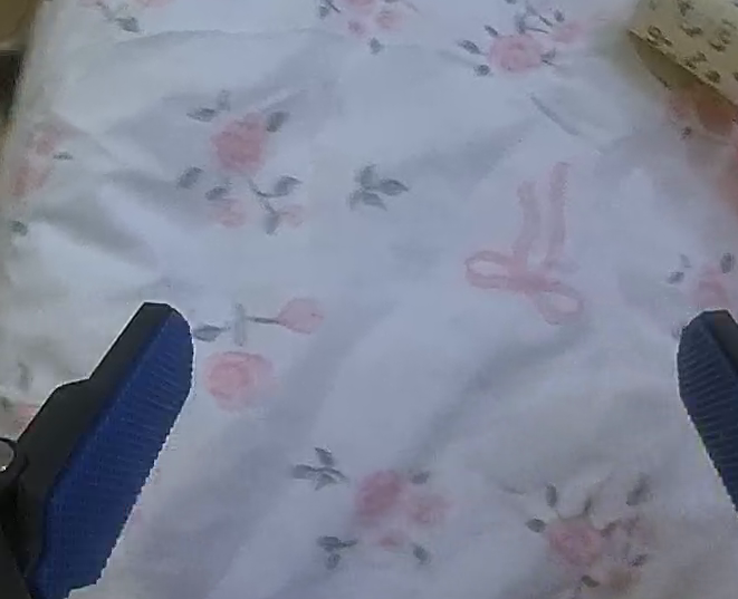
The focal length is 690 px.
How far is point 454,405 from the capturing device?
0.775 feet

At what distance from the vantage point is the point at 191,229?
0.762 ft

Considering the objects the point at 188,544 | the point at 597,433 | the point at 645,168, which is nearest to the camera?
the point at 188,544

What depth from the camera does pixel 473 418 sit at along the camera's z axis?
236mm

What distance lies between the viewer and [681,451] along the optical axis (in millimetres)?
246

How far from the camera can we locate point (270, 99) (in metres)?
0.247

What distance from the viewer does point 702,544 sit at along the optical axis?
0.235 metres

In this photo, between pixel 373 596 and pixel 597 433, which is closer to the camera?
pixel 373 596

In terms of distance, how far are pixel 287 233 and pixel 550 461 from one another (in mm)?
123

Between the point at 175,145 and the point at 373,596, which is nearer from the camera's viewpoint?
the point at 373,596

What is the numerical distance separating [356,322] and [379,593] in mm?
93

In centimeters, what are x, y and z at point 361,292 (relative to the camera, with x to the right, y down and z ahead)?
(-0.3, -0.2, 24.0)

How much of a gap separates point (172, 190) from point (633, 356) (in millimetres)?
182

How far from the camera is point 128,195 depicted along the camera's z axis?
0.225m

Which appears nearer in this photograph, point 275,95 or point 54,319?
point 54,319

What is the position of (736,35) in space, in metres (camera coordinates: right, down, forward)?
(0.154, -0.104, 0.242)

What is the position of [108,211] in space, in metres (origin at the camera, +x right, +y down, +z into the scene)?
(-0.089, -0.026, 0.222)

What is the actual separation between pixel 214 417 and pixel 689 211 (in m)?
0.209

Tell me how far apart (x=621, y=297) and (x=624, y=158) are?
6.2 cm

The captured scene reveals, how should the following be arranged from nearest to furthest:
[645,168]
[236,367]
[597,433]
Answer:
[236,367]
[597,433]
[645,168]

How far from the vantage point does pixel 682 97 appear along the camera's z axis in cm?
28.5

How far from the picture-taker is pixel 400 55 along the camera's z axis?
10.56 inches

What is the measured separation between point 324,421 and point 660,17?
0.213 m
